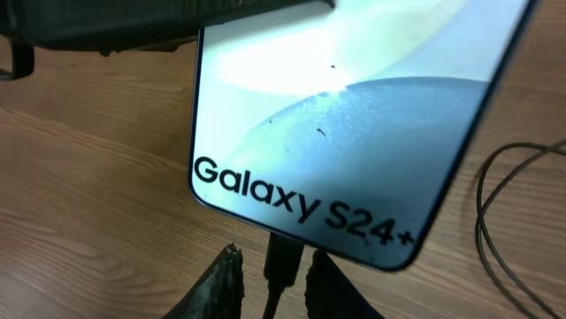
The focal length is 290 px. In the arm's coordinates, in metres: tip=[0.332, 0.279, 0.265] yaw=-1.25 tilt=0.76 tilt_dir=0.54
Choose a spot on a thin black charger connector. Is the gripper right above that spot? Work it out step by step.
Thin black charger connector: at (286, 248)
Where the gripper would land: (281, 263)
Error right in the picture ≈ 0.002 m
Error up in the picture ≈ 0.005 m
Picture right, in the arm's axes = (cos(yaw), sin(yaw)) = (cos(-1.25), sin(-1.25)) = (0.315, -0.949)
Picture up, in the arm's axes = (-sin(yaw), cos(yaw)) = (0.949, 0.315)
Move = error right × picture right + error up × picture up = 0.002 × (0.315, -0.949) + 0.005 × (0.949, 0.315) = (0.005, 0.000) m
Target = tip + move = (0.332, 0.279) + (0.005, 0.000) = (0.337, 0.279) m
Distance to move = √(0.005² + 0.000²) = 0.005 m
Lined up (within 0.02 m)? 0.005 < 0.02, so yes
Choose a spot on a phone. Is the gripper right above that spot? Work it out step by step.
Phone: at (345, 89)
Where the gripper would land: (281, 263)
Error right in the picture ≈ 0.023 m
Error up in the picture ≈ 0.038 m
Picture right, in the arm's axes = (cos(yaw), sin(yaw)) = (cos(-1.25), sin(-1.25)) = (0.315, -0.949)
Picture up, in the arm's axes = (-sin(yaw), cos(yaw)) = (0.949, 0.315)
Move = error right × picture right + error up × picture up = 0.023 × (0.315, -0.949) + 0.038 × (0.949, 0.315) = (0.043, -0.010) m
Target = tip + move = (0.332, 0.279) + (0.043, -0.010) = (0.375, 0.269) m
Distance to move = √(0.043² + (-0.010)²) = 0.044 m
Lined up (within 0.02 m)? 0.044 ≥ 0.02, so no
